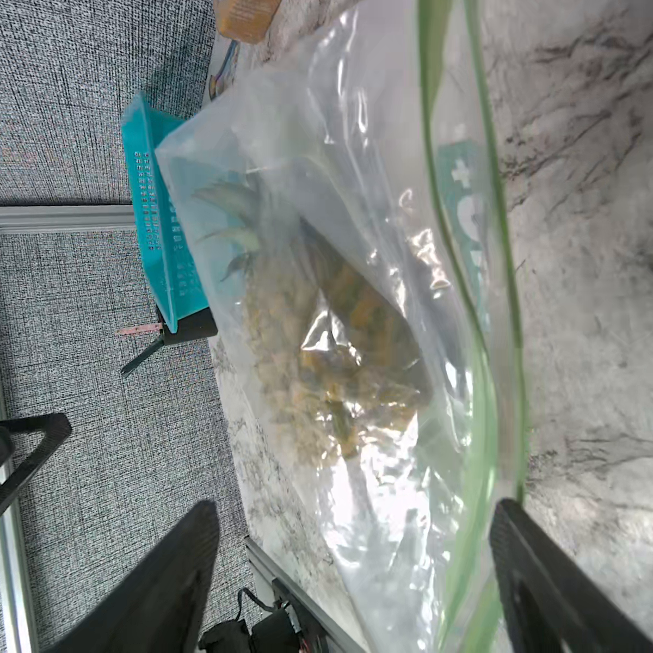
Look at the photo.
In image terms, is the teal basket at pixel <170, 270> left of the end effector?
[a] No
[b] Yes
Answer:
b
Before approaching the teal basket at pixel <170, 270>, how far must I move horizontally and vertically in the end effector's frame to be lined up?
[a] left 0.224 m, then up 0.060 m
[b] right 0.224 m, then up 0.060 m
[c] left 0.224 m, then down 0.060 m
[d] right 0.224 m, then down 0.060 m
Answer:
c
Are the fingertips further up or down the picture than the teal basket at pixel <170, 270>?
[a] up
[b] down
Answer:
b
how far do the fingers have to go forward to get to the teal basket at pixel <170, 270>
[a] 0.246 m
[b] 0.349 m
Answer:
b
